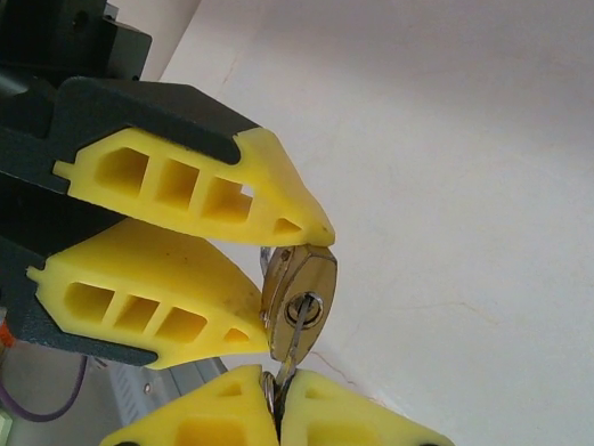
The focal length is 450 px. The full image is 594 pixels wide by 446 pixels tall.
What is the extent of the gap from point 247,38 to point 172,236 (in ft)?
1.348

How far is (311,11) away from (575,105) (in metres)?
0.265

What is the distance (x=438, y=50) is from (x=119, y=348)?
10.43 inches

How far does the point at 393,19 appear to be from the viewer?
33.1 centimetres

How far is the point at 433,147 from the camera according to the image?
26.8 cm

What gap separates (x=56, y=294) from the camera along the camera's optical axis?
0.105 meters

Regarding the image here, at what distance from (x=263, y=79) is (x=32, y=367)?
1.740 feet

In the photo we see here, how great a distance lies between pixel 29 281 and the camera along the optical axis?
0.338 feet

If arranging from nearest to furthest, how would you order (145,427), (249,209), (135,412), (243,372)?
(145,427)
(243,372)
(249,209)
(135,412)

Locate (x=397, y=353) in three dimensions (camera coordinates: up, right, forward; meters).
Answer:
(-0.069, 0.053, 0.240)

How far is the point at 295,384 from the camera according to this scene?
82mm

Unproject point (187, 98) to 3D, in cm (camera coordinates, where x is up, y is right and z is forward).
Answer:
(3.2, -2.9, 11.6)

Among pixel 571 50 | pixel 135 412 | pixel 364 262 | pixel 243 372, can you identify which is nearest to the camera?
pixel 243 372

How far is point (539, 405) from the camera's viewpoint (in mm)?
187

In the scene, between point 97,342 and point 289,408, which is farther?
point 97,342

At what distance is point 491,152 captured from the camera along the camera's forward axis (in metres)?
0.241

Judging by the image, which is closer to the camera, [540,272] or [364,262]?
[540,272]

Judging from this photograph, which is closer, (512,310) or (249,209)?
(249,209)

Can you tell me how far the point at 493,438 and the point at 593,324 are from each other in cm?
6.3

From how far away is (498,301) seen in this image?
21.3cm

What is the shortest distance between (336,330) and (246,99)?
10.47 inches

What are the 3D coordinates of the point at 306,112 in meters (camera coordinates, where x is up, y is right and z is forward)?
(0.090, 0.007, 0.369)

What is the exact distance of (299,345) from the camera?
0.110 metres
